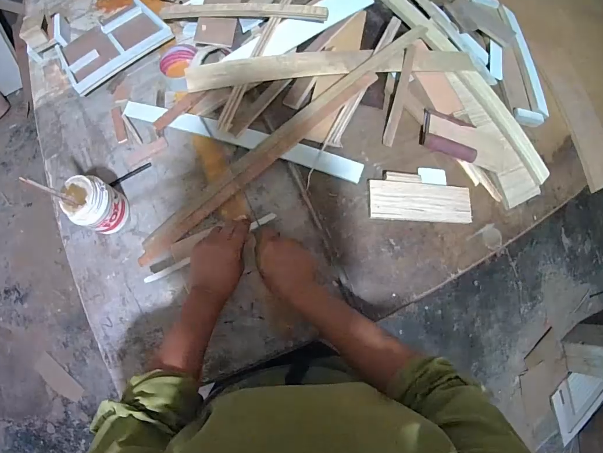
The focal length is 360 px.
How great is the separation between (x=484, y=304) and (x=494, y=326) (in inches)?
5.36

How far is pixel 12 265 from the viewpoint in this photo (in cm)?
134.4

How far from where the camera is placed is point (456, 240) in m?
0.578

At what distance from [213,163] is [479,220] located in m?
0.486

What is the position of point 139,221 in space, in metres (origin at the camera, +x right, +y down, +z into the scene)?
(-0.281, -0.010, 0.578)

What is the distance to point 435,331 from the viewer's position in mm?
1486

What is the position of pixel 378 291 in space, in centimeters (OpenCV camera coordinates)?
(12.2, 9.9, 54.4)

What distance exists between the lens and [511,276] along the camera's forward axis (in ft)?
5.136

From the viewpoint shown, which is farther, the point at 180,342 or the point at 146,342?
the point at 146,342

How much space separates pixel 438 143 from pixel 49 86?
0.810 m

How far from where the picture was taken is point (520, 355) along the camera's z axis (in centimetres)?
152.4

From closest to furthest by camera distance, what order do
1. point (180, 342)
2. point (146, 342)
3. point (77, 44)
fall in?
point (180, 342) < point (146, 342) < point (77, 44)

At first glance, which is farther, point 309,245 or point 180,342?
point 309,245

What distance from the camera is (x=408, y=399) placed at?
13.65 inches

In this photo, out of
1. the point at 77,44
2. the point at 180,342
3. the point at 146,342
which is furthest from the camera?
the point at 77,44

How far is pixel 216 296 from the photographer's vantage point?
0.473m

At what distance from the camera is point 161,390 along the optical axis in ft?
1.066

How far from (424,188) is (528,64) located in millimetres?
464

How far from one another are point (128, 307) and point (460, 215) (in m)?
0.592

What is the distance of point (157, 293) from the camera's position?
1.847 ft

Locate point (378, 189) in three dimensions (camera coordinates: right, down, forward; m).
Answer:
(0.124, -0.059, 0.563)

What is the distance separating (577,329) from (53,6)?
8.667 feet
